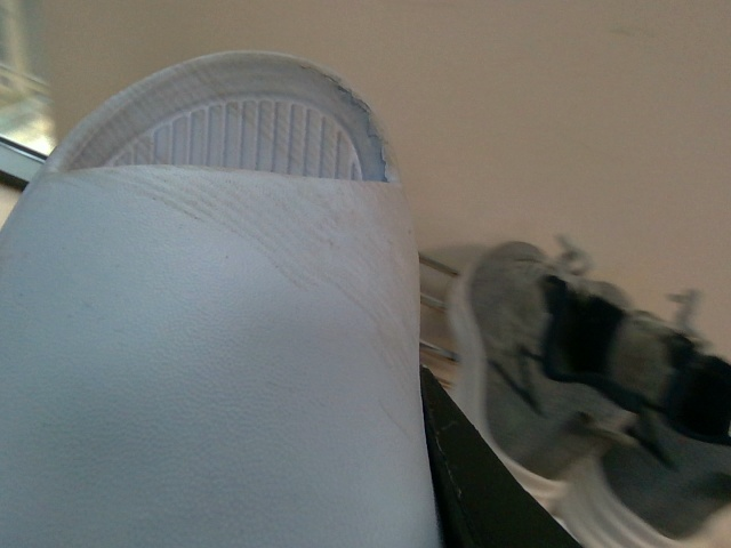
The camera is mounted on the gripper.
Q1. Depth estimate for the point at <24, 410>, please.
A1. 6.3 cm.

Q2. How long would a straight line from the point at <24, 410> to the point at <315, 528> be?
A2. 4.4 cm.

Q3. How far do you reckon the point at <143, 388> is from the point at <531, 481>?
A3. 25.9 cm.

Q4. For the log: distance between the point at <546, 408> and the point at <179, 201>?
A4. 23.9 cm.

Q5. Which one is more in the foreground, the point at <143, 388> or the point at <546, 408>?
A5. The point at <143, 388>.

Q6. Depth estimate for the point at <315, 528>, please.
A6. 5.7 cm.

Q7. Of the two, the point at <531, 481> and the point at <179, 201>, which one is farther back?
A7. The point at <531, 481>.

